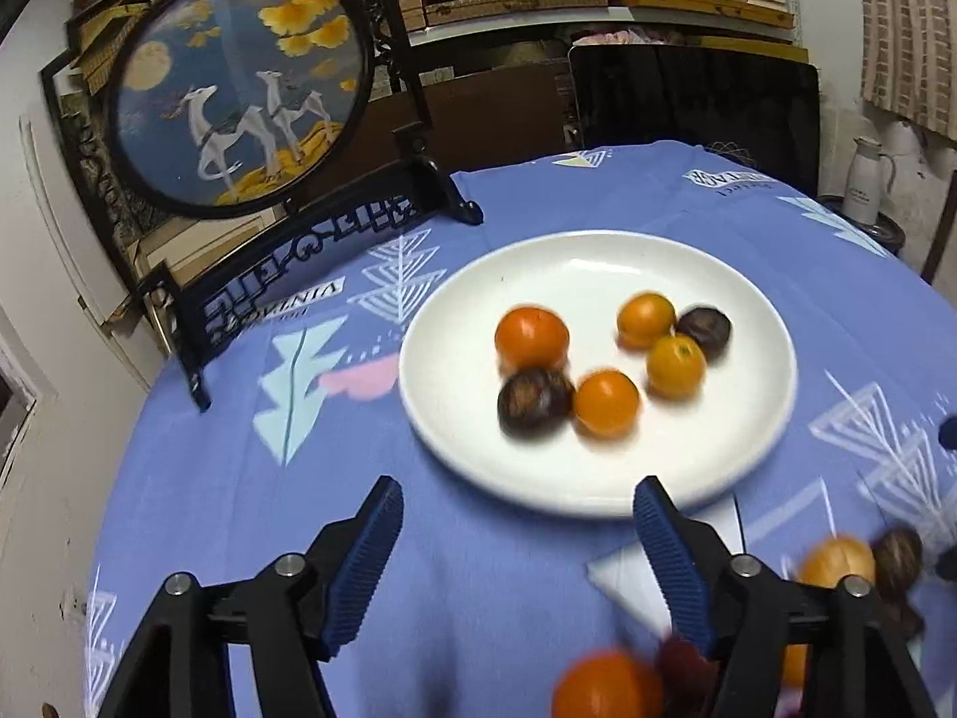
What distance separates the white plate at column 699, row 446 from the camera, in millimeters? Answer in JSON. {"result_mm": 215}
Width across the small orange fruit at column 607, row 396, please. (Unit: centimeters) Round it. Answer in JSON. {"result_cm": 4}
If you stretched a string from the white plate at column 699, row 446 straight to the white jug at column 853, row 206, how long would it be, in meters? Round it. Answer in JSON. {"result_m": 1.41}
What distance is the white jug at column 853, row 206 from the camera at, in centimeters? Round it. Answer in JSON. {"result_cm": 95}
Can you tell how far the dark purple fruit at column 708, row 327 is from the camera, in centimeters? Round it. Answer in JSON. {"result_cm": 25}
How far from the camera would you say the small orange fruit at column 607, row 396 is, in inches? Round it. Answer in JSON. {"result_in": 8}
